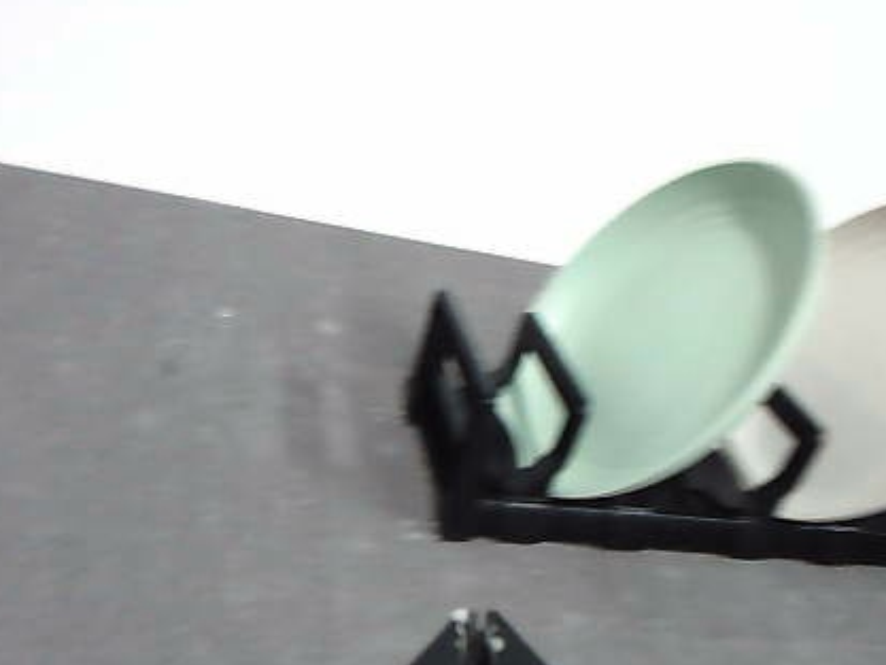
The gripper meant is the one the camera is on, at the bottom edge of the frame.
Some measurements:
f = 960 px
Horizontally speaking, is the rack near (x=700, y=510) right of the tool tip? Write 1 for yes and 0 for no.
1
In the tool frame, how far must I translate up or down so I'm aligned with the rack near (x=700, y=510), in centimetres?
down: 13.8
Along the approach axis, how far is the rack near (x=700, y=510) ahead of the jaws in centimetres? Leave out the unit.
35.3
